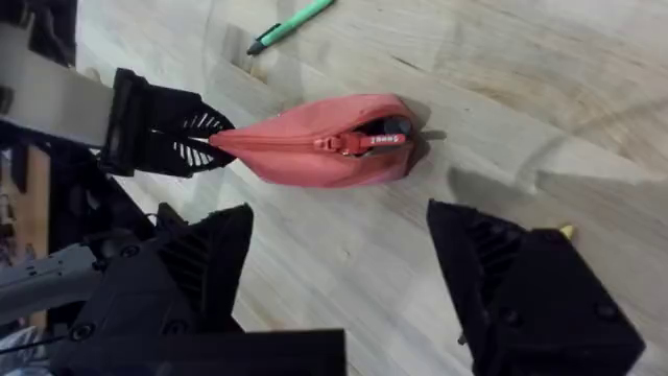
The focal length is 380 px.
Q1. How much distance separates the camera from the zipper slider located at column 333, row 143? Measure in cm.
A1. It's about 31.3 centimeters away.

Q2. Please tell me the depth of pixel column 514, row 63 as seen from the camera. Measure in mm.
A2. Estimated at 296 millimeters.

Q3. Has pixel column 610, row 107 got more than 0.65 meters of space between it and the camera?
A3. no

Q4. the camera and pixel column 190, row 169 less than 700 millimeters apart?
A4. yes

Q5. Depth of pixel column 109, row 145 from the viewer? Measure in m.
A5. Its depth is about 0.359 meters.

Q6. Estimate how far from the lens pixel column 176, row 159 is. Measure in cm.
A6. About 39.1 centimeters from the camera.

